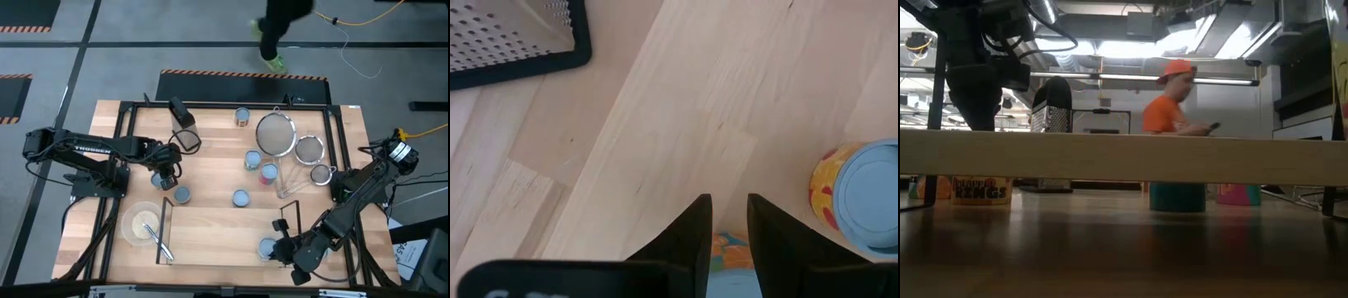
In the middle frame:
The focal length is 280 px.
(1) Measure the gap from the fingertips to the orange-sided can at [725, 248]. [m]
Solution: 0.054 m.
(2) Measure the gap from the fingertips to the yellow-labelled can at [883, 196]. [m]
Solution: 0.104 m.
